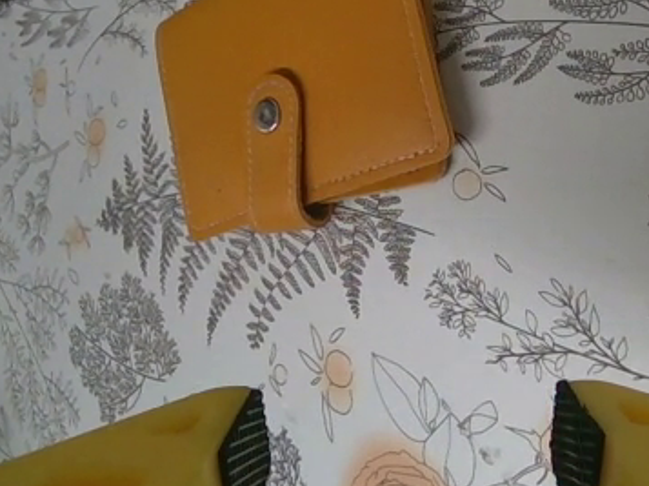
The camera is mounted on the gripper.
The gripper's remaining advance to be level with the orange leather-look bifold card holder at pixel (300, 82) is 0.115 meters.
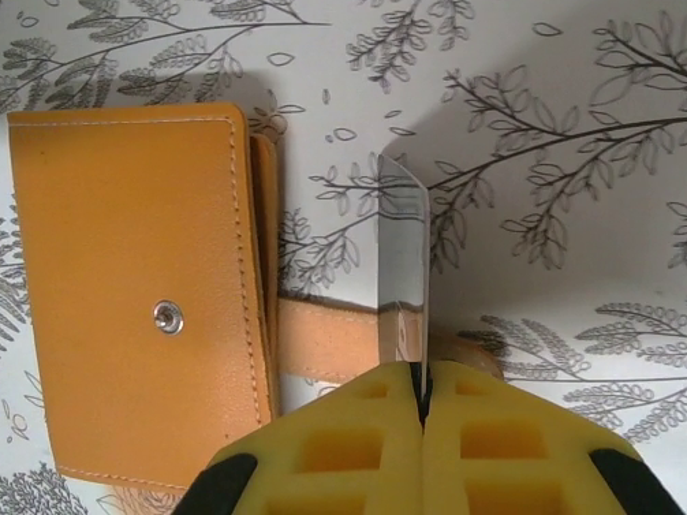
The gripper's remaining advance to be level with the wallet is 0.045 meters.
